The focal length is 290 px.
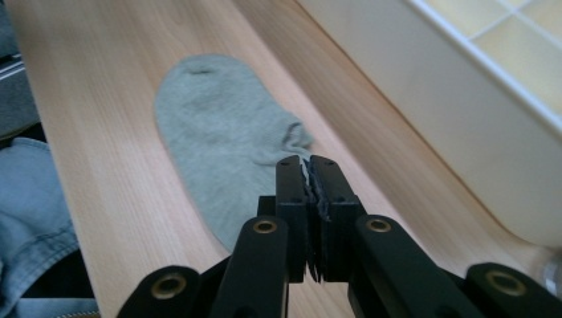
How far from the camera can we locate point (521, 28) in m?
0.154

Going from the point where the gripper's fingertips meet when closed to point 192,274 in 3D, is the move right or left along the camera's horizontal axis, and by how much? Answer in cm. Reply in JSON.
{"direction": "left", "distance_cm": 2.5}

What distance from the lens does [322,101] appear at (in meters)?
0.200

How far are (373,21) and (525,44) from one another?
0.275 feet

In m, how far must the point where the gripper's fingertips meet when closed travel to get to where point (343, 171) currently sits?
0.075

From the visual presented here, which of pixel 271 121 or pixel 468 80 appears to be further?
pixel 271 121

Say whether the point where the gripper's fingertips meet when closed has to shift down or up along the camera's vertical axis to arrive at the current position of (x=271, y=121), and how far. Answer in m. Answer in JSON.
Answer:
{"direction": "up", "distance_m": 0.034}

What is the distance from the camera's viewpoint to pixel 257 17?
0.232 metres

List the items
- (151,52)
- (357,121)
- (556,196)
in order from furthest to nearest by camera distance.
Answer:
(151,52)
(357,121)
(556,196)

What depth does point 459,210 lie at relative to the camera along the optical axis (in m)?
0.168

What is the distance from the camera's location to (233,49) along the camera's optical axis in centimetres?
22.2

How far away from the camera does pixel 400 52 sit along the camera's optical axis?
152 millimetres

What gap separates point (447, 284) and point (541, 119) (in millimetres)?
95

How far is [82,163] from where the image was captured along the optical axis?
19.5cm

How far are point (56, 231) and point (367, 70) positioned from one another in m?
0.290

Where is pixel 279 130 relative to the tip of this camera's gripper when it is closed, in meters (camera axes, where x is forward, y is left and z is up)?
(0.079, 0.010, 0.028)

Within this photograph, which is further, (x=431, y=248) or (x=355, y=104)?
(x=355, y=104)

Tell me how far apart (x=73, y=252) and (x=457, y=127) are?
0.292 metres

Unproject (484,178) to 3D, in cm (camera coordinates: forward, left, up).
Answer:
(15.0, -10.8, -1.0)

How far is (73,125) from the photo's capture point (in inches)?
8.14

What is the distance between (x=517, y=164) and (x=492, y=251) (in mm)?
61

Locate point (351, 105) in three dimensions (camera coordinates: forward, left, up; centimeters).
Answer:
(19.7, -4.9, 3.7)

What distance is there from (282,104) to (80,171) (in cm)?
14.5

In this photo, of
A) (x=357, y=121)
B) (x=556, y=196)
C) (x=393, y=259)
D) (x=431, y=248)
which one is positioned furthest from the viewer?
(x=357, y=121)

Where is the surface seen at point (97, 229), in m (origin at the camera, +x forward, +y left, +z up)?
(0.178, 0.114, -0.044)

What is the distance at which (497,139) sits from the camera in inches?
5.01

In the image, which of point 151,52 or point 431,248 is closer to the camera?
point 431,248
